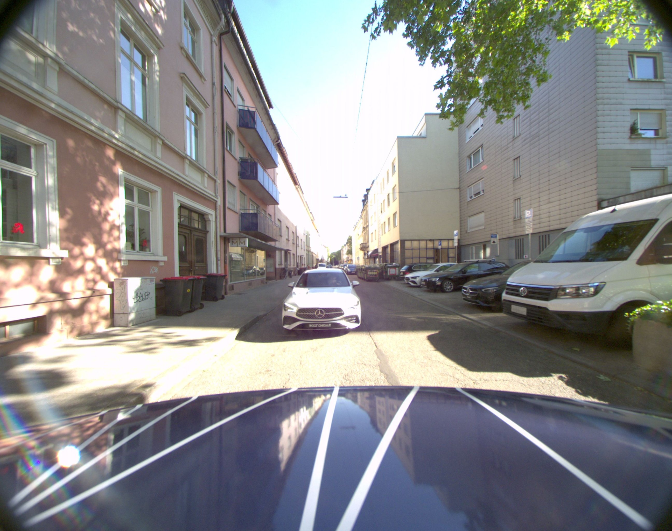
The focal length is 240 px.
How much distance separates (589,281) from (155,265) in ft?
31.5

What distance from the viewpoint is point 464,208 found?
877 inches

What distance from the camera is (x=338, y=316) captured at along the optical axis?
493 cm

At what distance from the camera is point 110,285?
529 centimetres

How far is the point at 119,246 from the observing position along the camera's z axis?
217 inches

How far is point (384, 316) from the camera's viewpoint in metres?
7.40

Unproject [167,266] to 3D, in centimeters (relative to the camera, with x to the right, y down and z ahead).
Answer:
(-512, -6, 713)

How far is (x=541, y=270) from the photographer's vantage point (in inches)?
195

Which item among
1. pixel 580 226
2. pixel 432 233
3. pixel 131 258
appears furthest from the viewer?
pixel 432 233

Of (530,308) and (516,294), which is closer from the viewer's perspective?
(530,308)

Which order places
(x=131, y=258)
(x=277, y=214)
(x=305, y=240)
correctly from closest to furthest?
(x=131, y=258)
(x=277, y=214)
(x=305, y=240)

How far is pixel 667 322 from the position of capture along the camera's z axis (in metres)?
3.02

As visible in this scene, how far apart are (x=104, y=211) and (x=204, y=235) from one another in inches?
170

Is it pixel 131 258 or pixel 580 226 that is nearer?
pixel 580 226

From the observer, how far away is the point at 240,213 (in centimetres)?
1294

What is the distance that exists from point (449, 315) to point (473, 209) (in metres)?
17.3

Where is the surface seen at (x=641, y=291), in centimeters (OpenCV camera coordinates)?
(471, 36, 366)

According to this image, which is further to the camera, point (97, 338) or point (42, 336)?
point (97, 338)

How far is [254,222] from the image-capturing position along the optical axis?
1251 centimetres

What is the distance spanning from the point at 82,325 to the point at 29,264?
142cm

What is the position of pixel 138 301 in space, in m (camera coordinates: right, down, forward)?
(-4.66, 0.78, 5.53)

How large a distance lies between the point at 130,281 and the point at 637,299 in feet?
32.7

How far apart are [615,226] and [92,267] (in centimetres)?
1030
